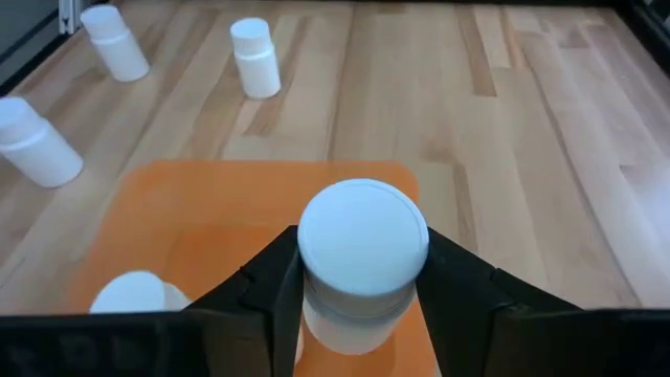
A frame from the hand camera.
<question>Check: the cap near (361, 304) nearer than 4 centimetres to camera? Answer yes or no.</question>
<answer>no</answer>
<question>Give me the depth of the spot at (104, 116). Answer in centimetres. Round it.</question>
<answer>approximately 36 centimetres</answer>
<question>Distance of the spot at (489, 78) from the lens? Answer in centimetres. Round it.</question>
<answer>approximately 38 centimetres</answer>
